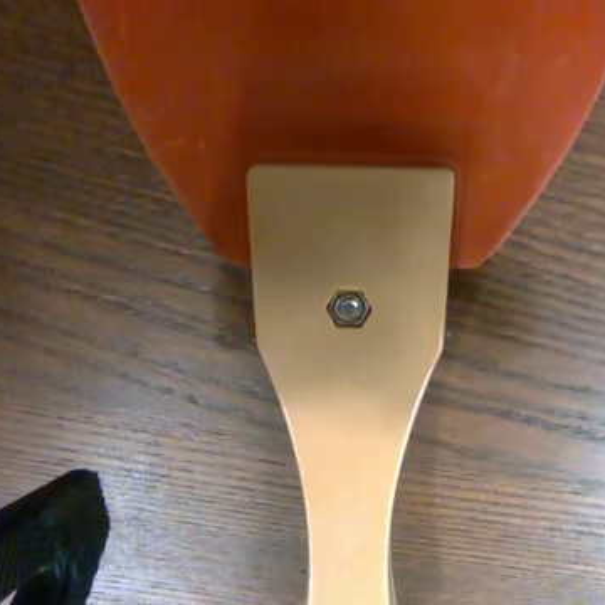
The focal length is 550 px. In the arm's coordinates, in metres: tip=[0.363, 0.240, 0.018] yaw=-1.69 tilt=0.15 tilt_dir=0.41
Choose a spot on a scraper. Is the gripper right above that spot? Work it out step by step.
Scraper: pixel (352, 387)
Where the gripper would land: (367, 458)
Gap right in the picture ≈ -0.003 m
Gap up in the picture ≈ 0.015 m
Picture right, in the arm's axes = (cos(yaw), sin(yaw)) = (cos(-1.69), sin(-1.69)) = (-0.119, -0.993)
Picture up, in the arm's axes = (-sin(yaw), cos(yaw)) = (0.993, -0.119)
Move = gap right * picture right + gap up * picture up = -0.003 * (-0.119, -0.993) + 0.015 * (0.993, -0.119) = (0.015, 0.001) m
New position = tip + move = (0.363, 0.240) + (0.015, 0.001) = (0.378, 0.241) m
Distance to move = sqrt(0.015^2 + 0.001^2) = 0.015 m
Lined up (within 0.02 m)? 0.015 < 0.02, so yes
